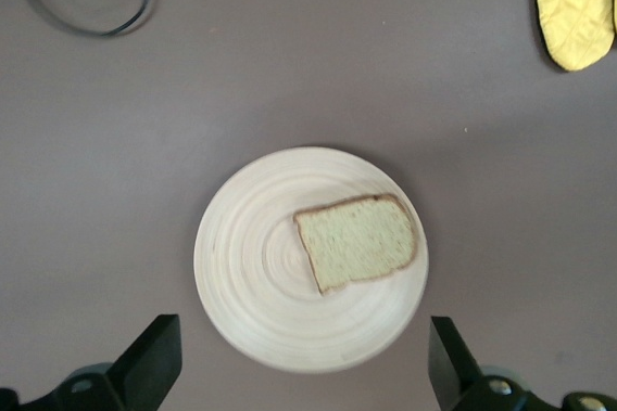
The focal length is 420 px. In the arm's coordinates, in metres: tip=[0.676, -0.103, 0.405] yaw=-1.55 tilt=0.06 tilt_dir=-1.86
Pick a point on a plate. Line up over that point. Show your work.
Plate: pixel (261, 299)
Going straight down, the gripper lands at: (306, 198)
Gap right in the image ≈ -0.065 m
Gap up in the image ≈ -0.138 m
Image right, in the arm's axes = (cos(yaw), sin(yaw)) = (cos(-1.55), sin(-1.55)) = (0.021, -1.000)
Image up, in the arm's axes = (-sin(yaw), cos(yaw)) = (1.000, 0.021)
Move = gap right * image right + gap up * image up = -0.065 * (0.021, -1.000) + (-0.138) * (1.000, 0.021) = (-0.139, 0.062) m
Goal = tip + move = (0.676, -0.103) + (-0.139, 0.062) = (0.537, -0.041) m
Distance to move = sqrt((-0.139)^2 + 0.062^2) = 0.152 m
Lined up before the move (within 0.02 m)? 0.152 >= 0.02, so no
